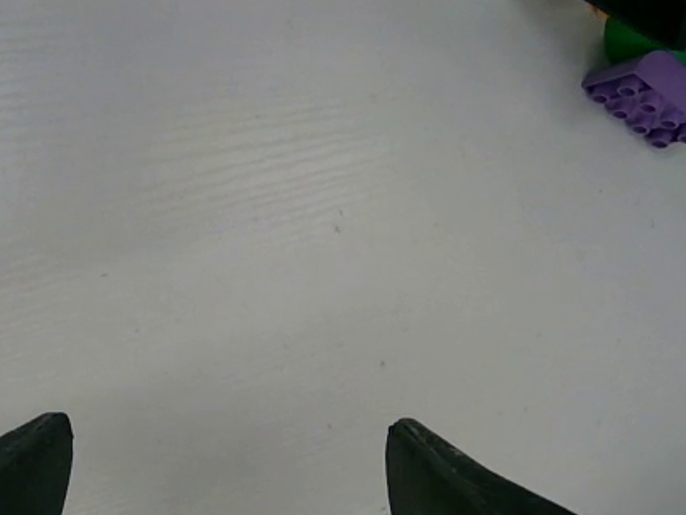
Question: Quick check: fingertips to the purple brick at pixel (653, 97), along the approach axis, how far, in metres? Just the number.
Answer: 0.214

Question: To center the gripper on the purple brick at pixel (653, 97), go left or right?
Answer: right

